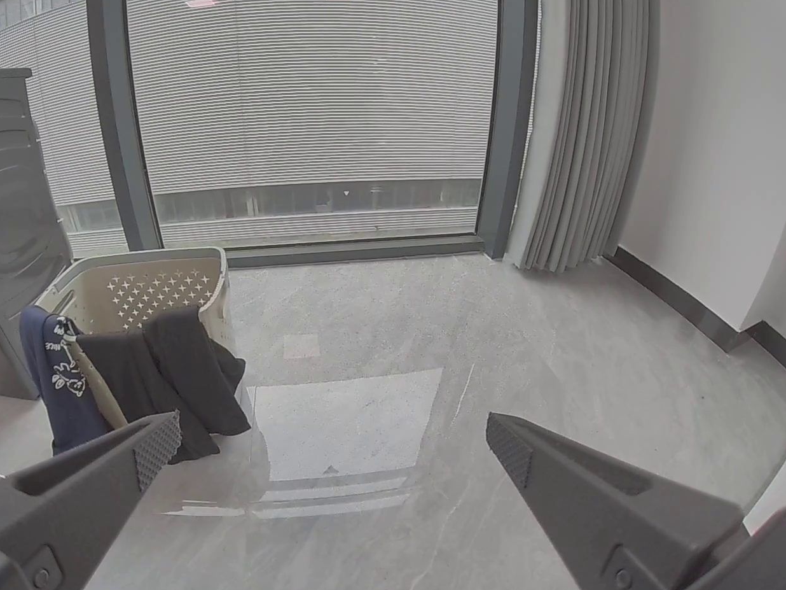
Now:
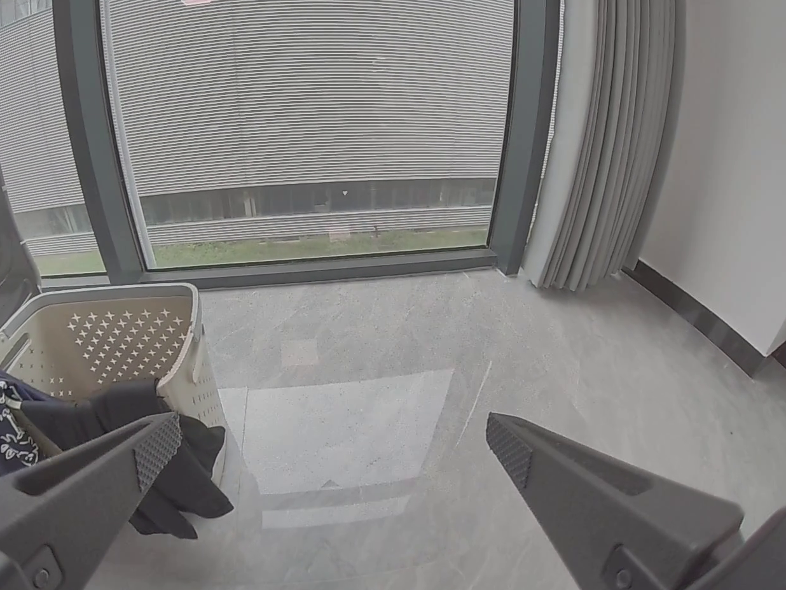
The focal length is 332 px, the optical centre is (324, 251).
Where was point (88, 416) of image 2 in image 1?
[139, 343]
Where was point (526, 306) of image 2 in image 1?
[509, 284]
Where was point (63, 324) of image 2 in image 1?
[103, 284]
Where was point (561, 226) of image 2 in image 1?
[539, 211]
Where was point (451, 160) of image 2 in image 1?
[440, 154]
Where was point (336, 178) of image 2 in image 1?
[337, 169]
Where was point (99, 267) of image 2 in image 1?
[120, 250]
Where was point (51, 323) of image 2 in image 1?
[93, 283]
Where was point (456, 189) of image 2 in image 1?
[446, 180]
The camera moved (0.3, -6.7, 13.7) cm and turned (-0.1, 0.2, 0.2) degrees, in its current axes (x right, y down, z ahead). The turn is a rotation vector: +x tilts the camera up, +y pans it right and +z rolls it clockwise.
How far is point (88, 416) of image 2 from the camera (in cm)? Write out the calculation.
Match in image 1: (139, 343)
Lens distortion: too large to triangulate
Estimated depth: about 34.9 cm
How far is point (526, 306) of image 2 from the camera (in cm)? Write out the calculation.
Match in image 1: (509, 284)
Lens distortion: too large to triangulate
Estimated depth: about 104.1 cm
